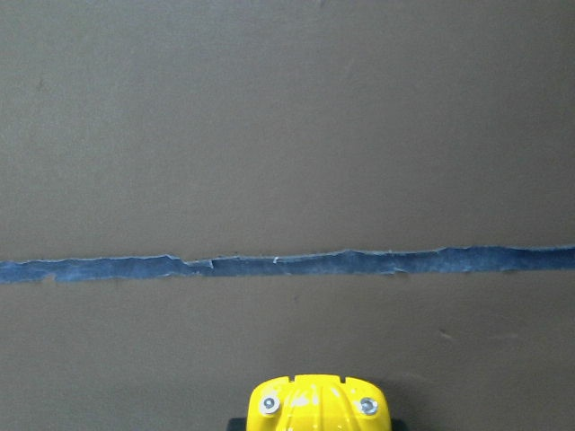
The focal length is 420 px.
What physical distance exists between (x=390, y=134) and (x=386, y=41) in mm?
37

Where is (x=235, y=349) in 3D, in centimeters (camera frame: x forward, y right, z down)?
(16.7, -2.1, 5.3)

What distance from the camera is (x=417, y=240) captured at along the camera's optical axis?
16.2 centimetres

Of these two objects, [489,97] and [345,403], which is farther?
[489,97]

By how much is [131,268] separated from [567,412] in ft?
0.58

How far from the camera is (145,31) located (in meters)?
0.18

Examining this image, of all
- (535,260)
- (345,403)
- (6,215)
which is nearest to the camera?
(345,403)

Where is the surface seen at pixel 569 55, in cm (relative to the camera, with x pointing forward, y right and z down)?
(15.8, 10.7, -6.2)

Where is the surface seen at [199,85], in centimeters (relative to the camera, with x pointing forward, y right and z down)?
(17.3, -3.7, -5.5)

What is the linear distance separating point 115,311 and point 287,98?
0.369 ft

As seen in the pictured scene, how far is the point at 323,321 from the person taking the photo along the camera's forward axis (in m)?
0.16

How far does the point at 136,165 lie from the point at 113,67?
0.142ft

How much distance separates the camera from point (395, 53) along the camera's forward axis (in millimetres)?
165

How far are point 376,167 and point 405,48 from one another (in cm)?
4.8

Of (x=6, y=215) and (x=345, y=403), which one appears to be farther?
(x=6, y=215)

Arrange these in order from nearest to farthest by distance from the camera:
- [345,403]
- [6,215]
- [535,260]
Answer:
[345,403]
[535,260]
[6,215]

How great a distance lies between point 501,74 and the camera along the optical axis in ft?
0.53

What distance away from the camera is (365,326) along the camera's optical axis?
16.3 centimetres

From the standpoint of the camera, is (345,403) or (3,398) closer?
(345,403)

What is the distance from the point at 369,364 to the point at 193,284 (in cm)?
7.6

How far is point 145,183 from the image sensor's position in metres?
0.17

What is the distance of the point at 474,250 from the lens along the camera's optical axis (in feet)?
0.52

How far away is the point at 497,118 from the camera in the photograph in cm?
16.0
